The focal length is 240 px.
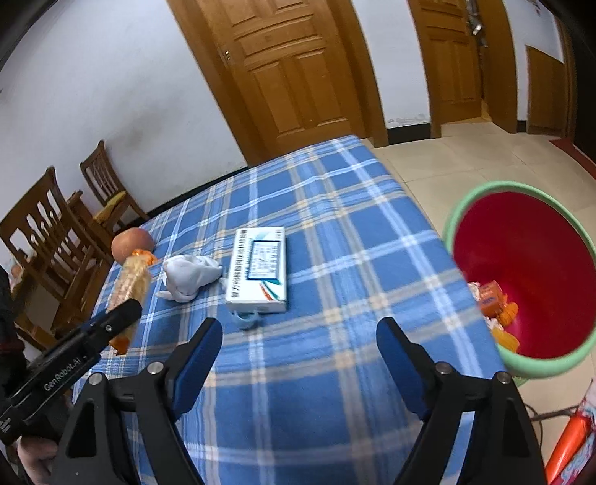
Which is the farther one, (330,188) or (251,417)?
(330,188)

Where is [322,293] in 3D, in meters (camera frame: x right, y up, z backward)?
(0.020, -0.042, -0.192)

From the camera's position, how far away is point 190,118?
50.09 inches

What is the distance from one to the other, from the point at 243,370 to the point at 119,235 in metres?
0.315

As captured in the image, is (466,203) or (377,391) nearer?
(377,391)

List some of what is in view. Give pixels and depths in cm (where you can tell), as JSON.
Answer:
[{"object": "teal-and-white box", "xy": [259, 269], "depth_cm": 20.1}, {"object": "red bin", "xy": [534, 283]}]

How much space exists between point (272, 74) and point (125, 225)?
68.35 inches

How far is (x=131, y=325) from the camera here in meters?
0.147

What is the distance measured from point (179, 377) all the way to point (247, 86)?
1745 millimetres

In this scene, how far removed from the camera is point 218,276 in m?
0.242

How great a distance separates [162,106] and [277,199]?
1.484 metres

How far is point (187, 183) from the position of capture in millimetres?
1616

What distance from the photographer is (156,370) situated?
65 millimetres

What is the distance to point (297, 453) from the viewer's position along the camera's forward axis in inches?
4.27

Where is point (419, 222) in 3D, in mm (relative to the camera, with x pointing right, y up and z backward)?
(118, 20, -206)

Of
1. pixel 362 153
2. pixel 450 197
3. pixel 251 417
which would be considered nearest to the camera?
pixel 251 417

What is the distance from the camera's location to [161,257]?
325 mm

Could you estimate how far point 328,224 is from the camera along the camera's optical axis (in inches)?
9.71
